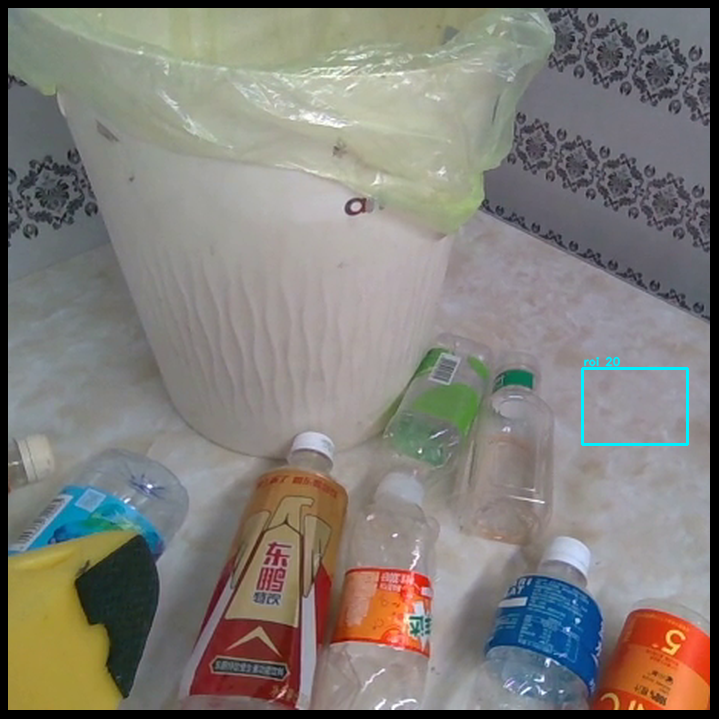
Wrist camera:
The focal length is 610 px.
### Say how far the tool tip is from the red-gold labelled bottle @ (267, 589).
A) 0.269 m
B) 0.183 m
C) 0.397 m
A) 0.269 m

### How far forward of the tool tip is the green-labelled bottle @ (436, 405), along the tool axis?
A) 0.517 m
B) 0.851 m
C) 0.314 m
C) 0.314 m

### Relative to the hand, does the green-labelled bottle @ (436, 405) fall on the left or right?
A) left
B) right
A) left

